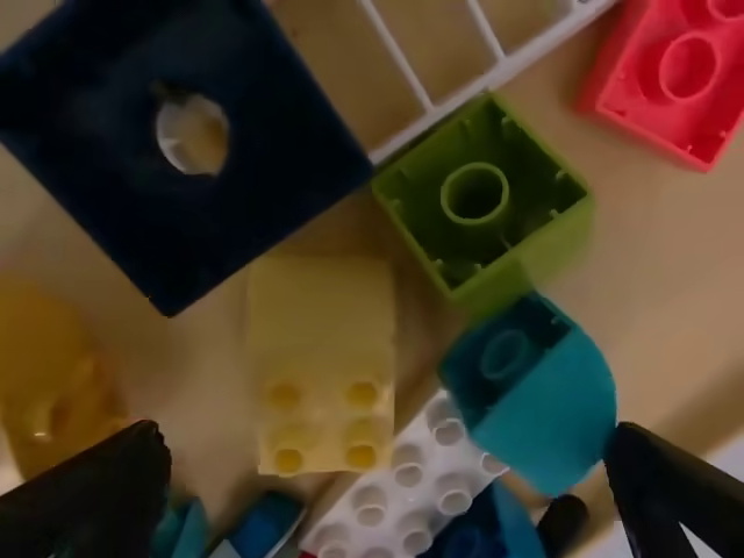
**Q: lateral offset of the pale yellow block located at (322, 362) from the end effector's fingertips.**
Left: 1.3 centimeters

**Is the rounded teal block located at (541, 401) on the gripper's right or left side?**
Right

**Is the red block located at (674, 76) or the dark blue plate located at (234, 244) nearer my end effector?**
The dark blue plate

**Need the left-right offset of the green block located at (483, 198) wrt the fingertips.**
Right: 2.0 centimeters

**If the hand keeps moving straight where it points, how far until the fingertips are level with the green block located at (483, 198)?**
2.2 centimeters

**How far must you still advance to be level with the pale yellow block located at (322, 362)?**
1.0 centimeters

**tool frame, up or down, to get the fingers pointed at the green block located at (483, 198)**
Up

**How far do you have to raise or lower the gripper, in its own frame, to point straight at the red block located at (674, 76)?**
Up: 7.0 centimeters

